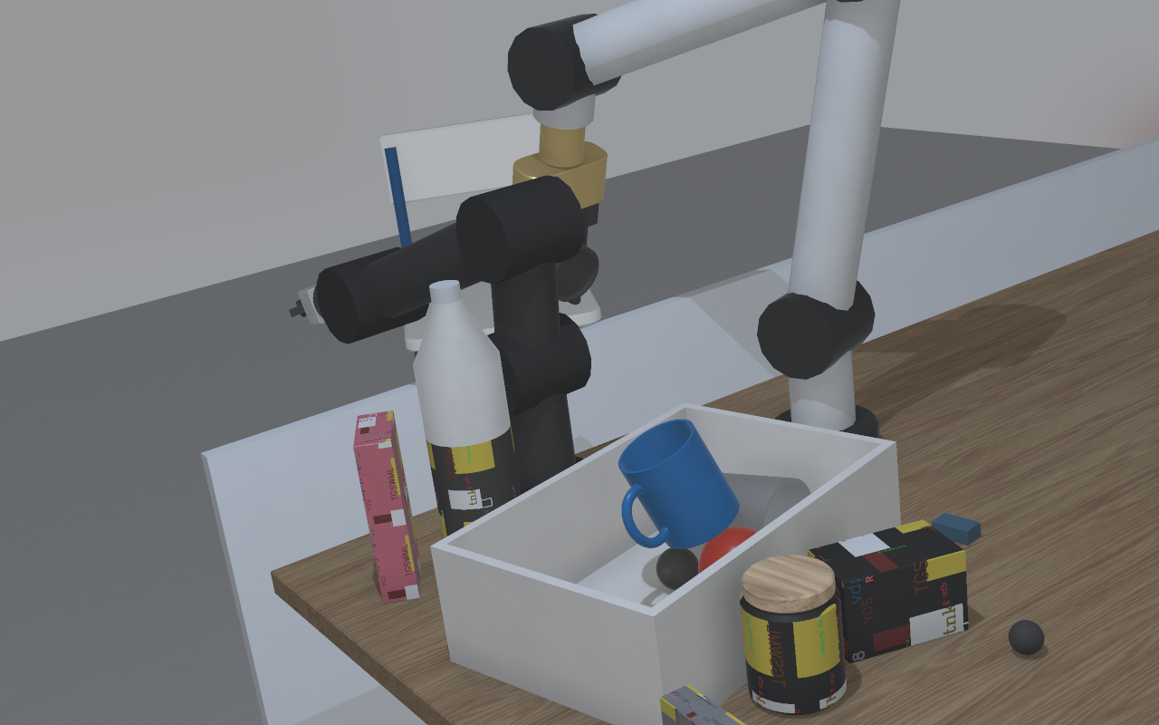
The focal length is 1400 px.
1. When you look at this photo, can you tell me which of the two, the box at x=897, y=588 or the block at x=957, y=528, is positioned farther away from the camera that took it?
block
2. Depth of the ball at x=676, y=567 from the viewer, in m? Number only.
1.35
3. Next, the distance between the jar at x=792, y=634 and the spot at pixel x=343, y=632. (in m) Number only.
0.49
